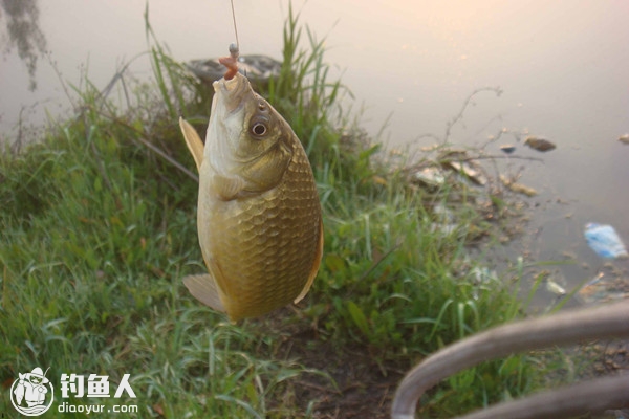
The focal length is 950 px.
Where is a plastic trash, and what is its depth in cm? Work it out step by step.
Position in the image: (605, 241)
Endpoints: (585, 225), (626, 257)
Apparent span = √((626 - 585)² + (257 - 225)²) = 52 px
Real span ≈ 12.0 cm
Depth = focal length · real span / apparent span = 950 · 12.0 / 52 = 219.2 cm
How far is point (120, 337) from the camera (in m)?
1.885
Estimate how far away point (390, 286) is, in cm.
188.2
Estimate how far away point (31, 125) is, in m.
2.519
